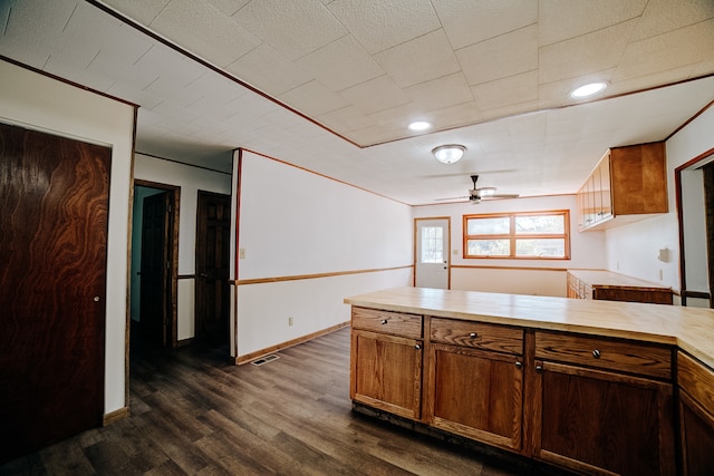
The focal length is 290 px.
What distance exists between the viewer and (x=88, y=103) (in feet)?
7.07

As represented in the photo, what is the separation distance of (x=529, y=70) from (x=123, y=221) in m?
3.12

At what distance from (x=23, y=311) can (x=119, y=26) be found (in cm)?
188

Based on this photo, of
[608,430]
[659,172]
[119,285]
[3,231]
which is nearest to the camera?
[608,430]

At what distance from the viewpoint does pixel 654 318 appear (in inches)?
67.5

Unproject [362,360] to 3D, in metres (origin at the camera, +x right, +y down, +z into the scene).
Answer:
(0.04, 0.99, 2.33)

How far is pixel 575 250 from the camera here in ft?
19.6

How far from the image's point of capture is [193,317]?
408cm

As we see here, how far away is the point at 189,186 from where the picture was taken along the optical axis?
4.08m

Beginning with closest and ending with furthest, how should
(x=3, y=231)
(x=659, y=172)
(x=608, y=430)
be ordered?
(x=608, y=430) < (x=3, y=231) < (x=659, y=172)

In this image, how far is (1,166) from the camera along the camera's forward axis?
1.82 metres

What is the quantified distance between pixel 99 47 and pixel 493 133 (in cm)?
310

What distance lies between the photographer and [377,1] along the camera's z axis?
1324 millimetres

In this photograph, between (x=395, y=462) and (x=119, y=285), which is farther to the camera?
(x=119, y=285)

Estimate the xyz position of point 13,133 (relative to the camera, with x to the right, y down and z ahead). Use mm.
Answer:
(-2205, -674, 1862)

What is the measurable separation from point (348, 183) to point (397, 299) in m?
3.23

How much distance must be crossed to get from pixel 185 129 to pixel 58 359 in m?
2.15

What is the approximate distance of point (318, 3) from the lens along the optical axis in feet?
4.40

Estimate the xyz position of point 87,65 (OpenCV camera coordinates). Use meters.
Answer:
(-1.73, -1.11, 1.86)

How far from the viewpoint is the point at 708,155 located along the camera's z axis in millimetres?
2258

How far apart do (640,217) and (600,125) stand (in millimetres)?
1551

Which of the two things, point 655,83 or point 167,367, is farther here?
point 167,367

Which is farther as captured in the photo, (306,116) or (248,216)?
(248,216)
